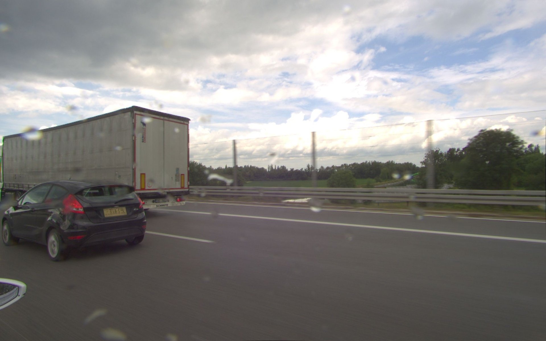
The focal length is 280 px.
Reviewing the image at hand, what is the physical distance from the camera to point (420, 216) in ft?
35.9

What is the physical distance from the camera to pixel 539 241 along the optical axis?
6505 millimetres

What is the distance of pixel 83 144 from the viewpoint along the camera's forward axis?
40.0 feet

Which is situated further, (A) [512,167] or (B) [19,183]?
(A) [512,167]

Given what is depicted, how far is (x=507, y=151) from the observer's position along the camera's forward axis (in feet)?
151

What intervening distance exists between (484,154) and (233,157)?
46.0m

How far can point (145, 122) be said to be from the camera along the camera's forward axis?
31.5ft

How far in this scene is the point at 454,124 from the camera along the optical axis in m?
12.7

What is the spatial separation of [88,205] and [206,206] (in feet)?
35.7

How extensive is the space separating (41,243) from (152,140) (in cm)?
483

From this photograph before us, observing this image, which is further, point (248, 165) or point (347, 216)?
point (248, 165)

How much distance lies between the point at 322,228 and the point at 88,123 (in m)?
10.6

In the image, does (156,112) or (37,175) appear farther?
(37,175)

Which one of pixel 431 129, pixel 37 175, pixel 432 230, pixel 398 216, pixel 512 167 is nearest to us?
pixel 432 230

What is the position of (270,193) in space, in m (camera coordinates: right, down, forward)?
(-0.20, 0.98, 16.35)

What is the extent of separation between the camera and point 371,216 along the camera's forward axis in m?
10.8

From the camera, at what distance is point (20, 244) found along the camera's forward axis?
257 inches

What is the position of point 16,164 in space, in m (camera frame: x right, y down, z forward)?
(-14.67, -0.61, 15.94)

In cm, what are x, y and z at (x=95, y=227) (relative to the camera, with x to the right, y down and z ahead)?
(-280, 78, 439)

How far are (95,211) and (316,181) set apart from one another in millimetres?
13164

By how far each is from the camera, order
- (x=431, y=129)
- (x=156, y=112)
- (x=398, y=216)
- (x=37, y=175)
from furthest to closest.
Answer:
(x=37, y=175), (x=431, y=129), (x=398, y=216), (x=156, y=112)

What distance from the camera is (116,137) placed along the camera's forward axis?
1069cm

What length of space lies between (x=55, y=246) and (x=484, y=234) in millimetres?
9837
